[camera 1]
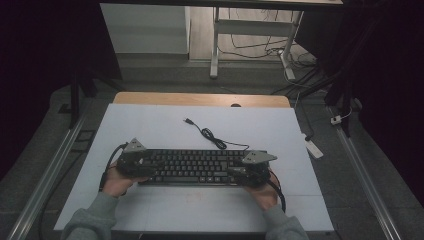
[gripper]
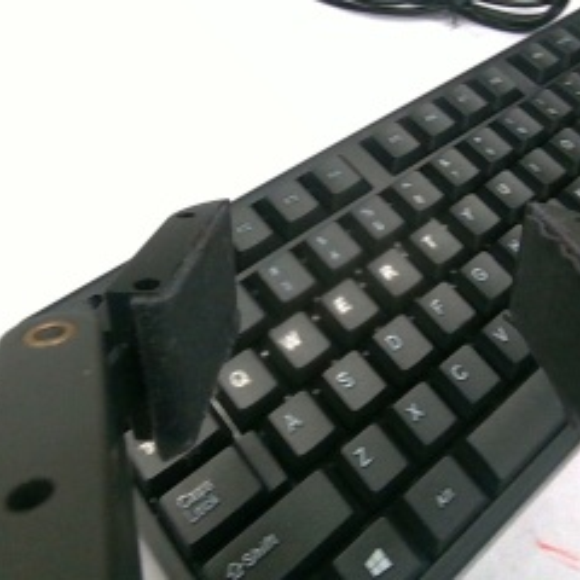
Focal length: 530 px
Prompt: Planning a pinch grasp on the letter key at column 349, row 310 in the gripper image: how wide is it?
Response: 1.3 centimeters.

